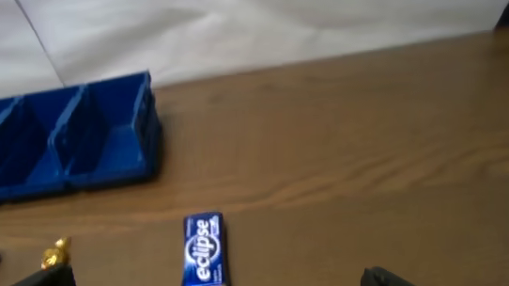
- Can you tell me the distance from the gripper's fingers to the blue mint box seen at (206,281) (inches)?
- I estimate 6.2 inches.
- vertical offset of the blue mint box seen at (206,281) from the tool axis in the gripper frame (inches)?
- It's 4.7 inches down.
